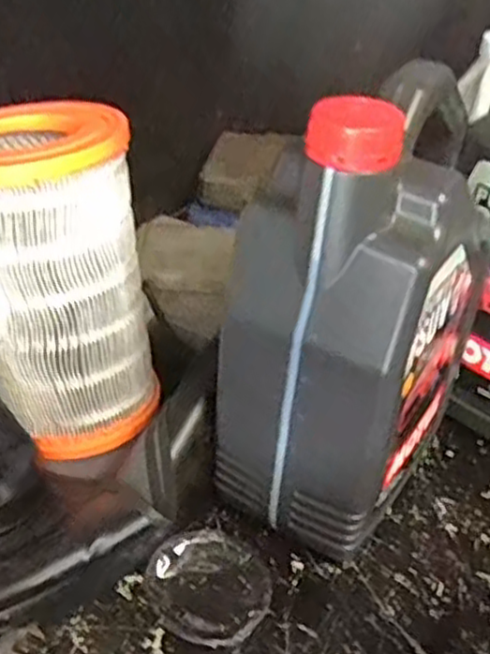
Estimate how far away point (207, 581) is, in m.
0.570
